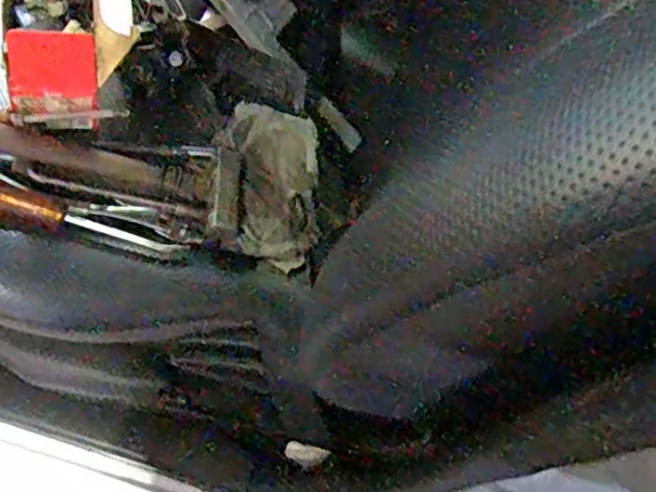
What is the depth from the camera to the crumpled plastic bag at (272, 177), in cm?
55.3
